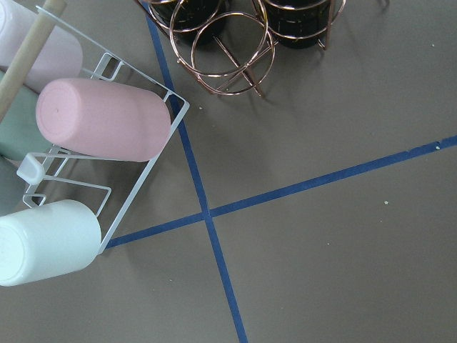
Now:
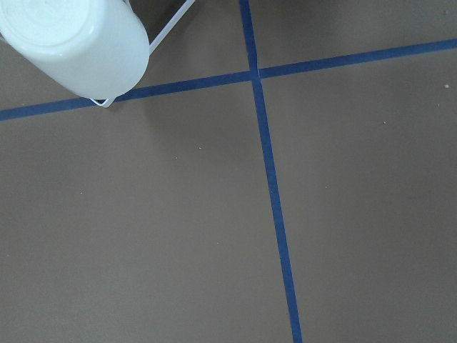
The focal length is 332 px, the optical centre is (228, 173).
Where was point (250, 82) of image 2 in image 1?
[203, 221]
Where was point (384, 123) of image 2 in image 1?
[327, 244]
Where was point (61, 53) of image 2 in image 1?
[13, 282]
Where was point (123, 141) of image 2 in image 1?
[114, 279]
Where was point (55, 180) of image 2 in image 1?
[71, 312]
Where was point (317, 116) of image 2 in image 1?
[264, 244]
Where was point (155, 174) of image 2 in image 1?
[139, 303]
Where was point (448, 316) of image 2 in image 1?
out of view
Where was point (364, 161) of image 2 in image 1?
[314, 281]
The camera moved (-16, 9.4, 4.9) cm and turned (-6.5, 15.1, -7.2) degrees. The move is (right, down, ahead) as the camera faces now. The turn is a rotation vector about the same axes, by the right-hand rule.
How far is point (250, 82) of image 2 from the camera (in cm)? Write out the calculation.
In image 1: (203, 221)
Lens distortion: small
Corrected for the turn = (203, 221) rotated by (6.5, -15.1, 7.2) degrees = (108, 175)
Disparity in x = 108 − 250 = -142 px
Pixels from centre = 108 − 228 = -120 px
Depth = (focal length × move right − pixels from centre × move ahead) ÷ disparity = (332 × (-16) − (-120) × 4.9) ÷ (-142) = (-5312 − (-588)) ÷ (-142) = -4724 ÷ (-142) = 33.3 cm
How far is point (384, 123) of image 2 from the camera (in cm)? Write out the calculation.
In image 1: (327, 244)
Lens distortion: small
Corrected for the turn = (327, 244) rotated by (6.5, -15.1, 7.2) degrees = (229, 209)
Disparity in x = 229 − 384 = -155 px
Pixels from centre = 229 − 228 = 1 px
Depth = (focal length × move right − pixels from centre × move ahead) ÷ disparity = (332 × (-16) − 1 × 4.9) ÷ (-155) = (-5312 − 4.9) ÷ (-155) = -5316.9 ÷ (-155) = 34.3 cm
